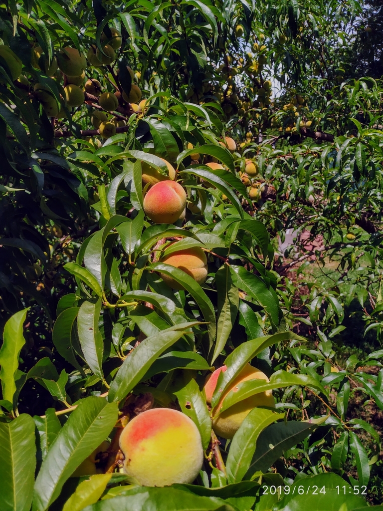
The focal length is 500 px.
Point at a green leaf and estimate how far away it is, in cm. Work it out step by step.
Position in the image: (269, 385)
Endpoints: (226, 396), (312, 378)
Apparent size = √((312 - 226)² + (396 - 378)²) = 88 px
True size ≈ 7.5 cm
Depth = focal length · true size / apparent size = 500 · 7.5 / 88 = 42.6 cm
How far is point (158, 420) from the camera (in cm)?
39.8
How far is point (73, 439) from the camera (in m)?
0.36
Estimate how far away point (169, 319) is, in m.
0.46
